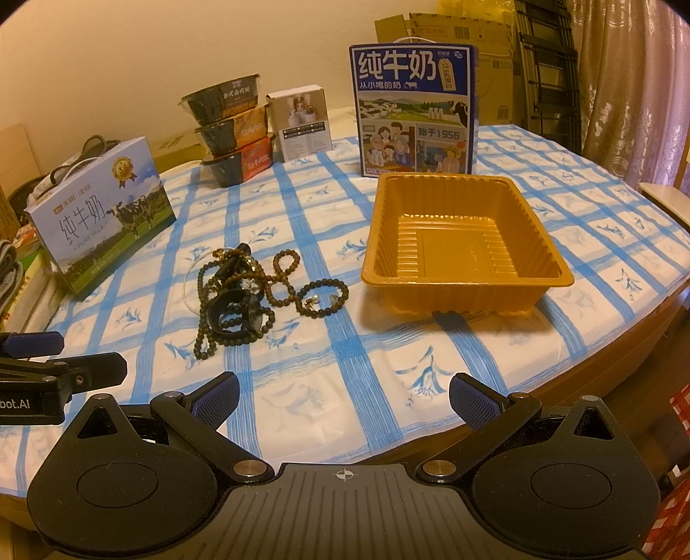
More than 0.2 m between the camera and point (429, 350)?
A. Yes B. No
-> A.
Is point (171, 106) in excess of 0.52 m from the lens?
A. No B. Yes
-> B.
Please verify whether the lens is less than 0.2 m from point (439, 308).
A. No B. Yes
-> A.
